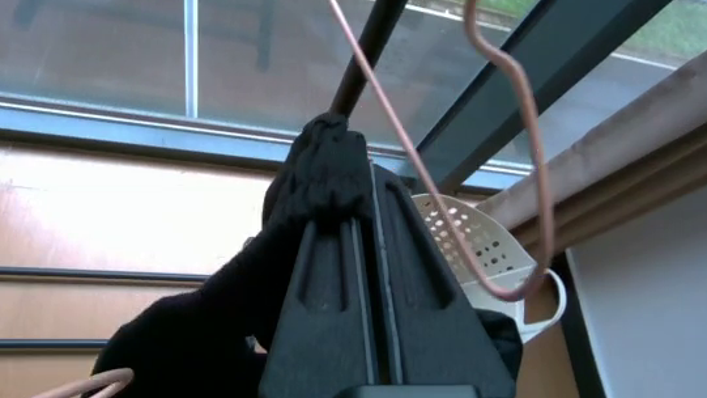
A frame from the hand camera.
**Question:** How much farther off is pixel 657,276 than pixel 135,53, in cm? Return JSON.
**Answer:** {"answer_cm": 20.1}

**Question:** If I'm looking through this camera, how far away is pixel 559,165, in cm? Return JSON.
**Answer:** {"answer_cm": 105.1}

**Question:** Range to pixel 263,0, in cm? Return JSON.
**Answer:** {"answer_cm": 87.2}

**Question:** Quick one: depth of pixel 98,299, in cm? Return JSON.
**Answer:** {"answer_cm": 98.5}

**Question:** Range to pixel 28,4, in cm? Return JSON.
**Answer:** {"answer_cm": 83.8}

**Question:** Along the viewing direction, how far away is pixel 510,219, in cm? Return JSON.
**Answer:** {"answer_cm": 121.3}

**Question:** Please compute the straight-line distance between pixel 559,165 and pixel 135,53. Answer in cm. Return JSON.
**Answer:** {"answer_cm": 106.1}

